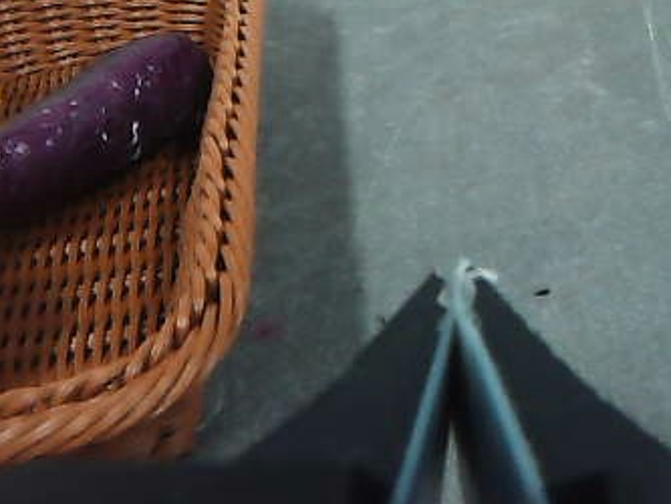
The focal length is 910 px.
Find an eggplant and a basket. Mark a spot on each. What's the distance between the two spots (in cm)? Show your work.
Eggplant: at (133, 99), depth ≈ 32.1 cm
Basket: at (115, 297), depth ≈ 29.1 cm
Offset in the image plane ≈ 6.4 cm
Depth offset = 32.1 - 29.1 = 3.0 cm
Straight-line distance = √(offset in the image plane² + depth offset²) = √(6.4² + 3.0²) = 7.1 cm
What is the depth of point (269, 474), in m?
0.057
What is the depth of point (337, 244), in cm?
31.9
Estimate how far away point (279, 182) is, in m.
0.351
